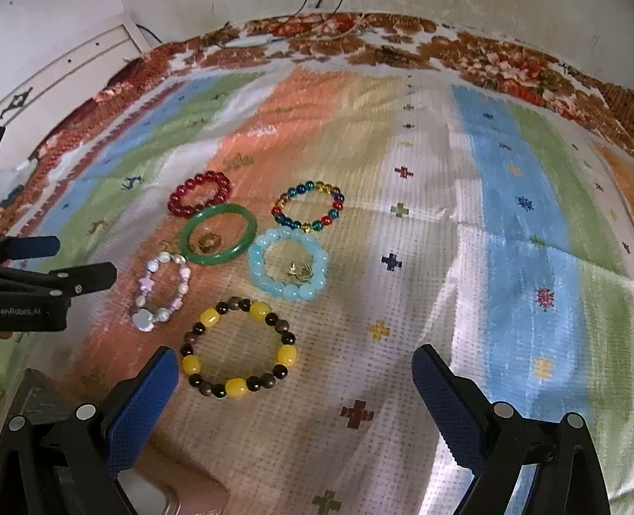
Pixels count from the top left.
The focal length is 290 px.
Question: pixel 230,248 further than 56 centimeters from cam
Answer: nope

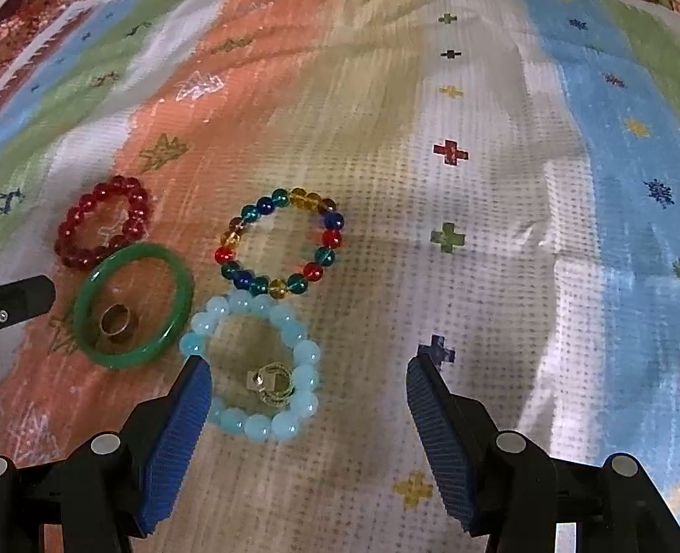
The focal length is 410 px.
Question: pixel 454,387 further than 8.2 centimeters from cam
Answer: yep

